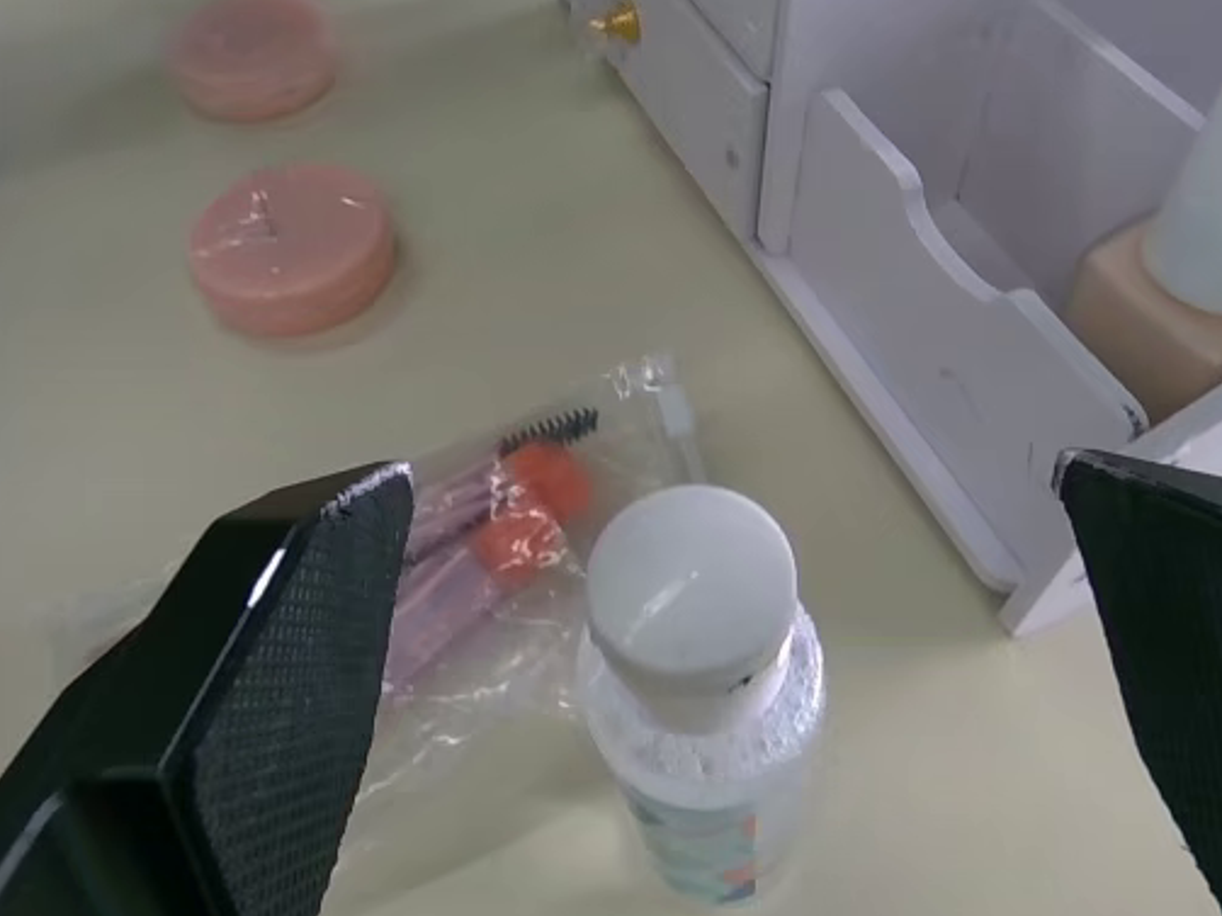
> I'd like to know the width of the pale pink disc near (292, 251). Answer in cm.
5.4 centimetres
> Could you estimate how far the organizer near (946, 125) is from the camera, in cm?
24.0 centimetres
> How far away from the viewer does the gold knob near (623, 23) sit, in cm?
27.4 centimetres
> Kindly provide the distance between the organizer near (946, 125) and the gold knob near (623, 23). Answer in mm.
98 millimetres
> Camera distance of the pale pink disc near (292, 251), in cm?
25.9 centimetres
